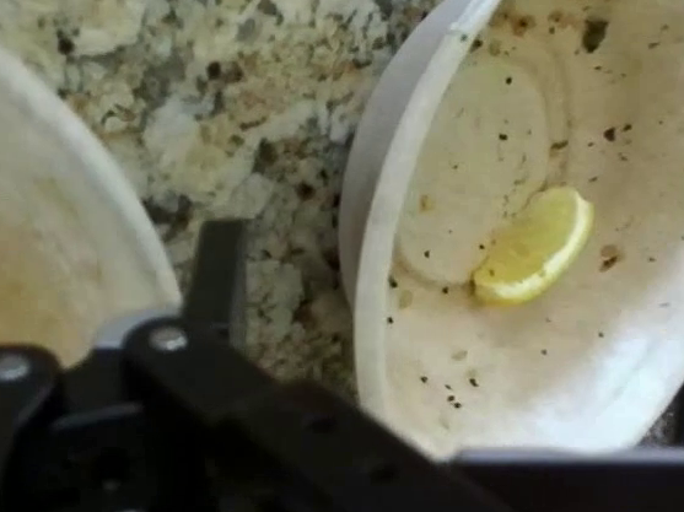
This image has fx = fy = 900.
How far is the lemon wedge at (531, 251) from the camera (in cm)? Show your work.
Actual span ≈ 5.2 cm
Edges: (481, 302), (583, 199)
Apparent span = √((583 - 481)² + (302 - 199)²) = 145 px
Distance = focal length · actual span / apparent span = 900 · 5.2 / 145 = 32.3 cm
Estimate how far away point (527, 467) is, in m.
0.095
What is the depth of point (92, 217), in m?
0.166
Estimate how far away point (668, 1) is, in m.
0.292
